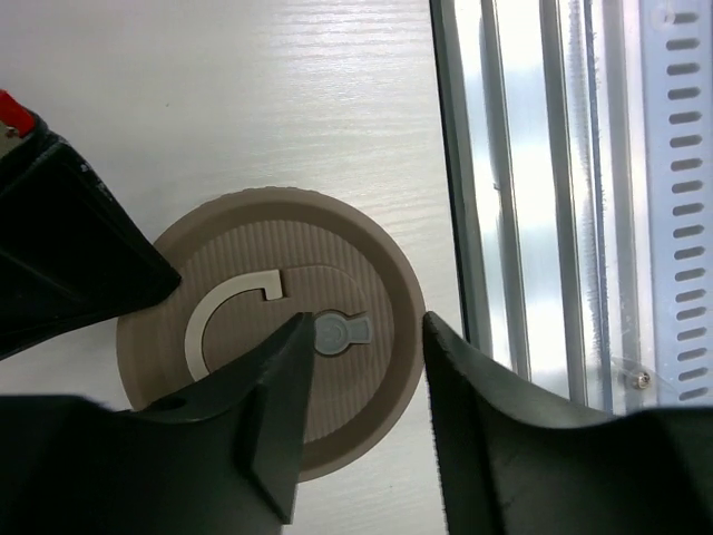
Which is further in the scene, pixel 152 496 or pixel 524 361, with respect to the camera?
pixel 524 361

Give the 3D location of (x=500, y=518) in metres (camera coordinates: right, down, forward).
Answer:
(0.022, 0.040, 0.068)

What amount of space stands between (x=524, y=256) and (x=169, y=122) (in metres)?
0.159

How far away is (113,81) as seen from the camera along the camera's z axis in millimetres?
156

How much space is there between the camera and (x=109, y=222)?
0.111 m

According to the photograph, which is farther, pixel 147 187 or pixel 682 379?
pixel 682 379

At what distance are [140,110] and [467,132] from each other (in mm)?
130

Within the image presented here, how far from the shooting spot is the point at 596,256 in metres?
0.206

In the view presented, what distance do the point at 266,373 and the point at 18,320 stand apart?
72 mm

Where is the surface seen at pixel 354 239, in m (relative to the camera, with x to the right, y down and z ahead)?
(-0.003, -0.011, 0.167)

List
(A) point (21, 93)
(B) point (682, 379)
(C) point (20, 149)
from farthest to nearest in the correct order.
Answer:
(B) point (682, 379), (A) point (21, 93), (C) point (20, 149)

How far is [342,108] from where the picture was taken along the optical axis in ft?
0.574

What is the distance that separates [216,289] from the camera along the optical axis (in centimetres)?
15.6

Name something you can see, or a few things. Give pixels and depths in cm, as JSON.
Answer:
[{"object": "beige lid", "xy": [334, 258], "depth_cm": 16.6}]

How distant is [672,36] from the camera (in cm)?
20.0

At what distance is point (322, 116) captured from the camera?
0.569ft

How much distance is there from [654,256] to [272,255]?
18.2cm

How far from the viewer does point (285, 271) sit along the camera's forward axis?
0.529 feet
